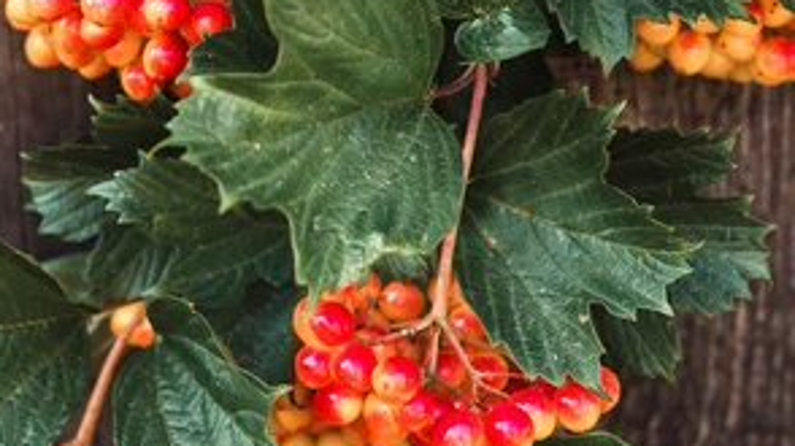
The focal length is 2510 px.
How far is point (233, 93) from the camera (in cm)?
49.4
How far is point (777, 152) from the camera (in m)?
0.64
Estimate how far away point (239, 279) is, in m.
0.57
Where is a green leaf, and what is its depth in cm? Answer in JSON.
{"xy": [333, 122], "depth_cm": 51.0}
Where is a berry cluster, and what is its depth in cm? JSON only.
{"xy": [415, 393], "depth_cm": 52.7}
